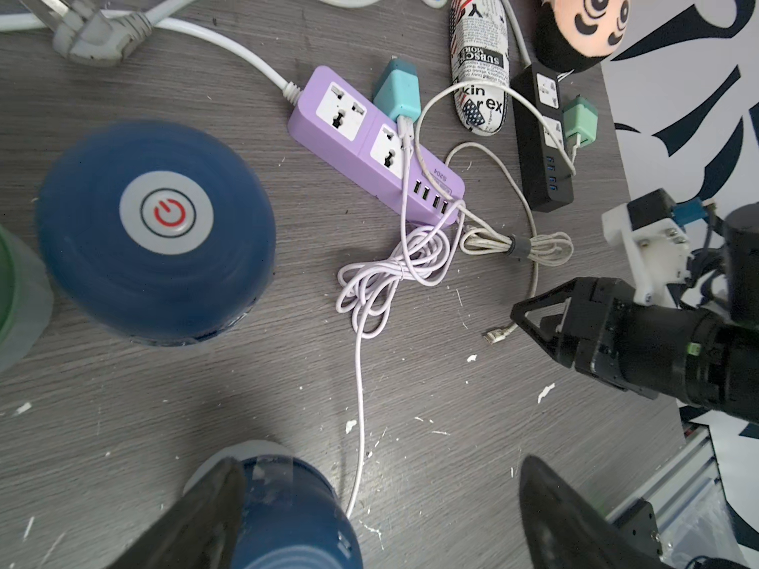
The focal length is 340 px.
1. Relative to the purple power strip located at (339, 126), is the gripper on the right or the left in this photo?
right
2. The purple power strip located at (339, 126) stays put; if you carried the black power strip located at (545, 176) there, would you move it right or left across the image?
left
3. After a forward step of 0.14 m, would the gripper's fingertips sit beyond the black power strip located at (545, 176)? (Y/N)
N
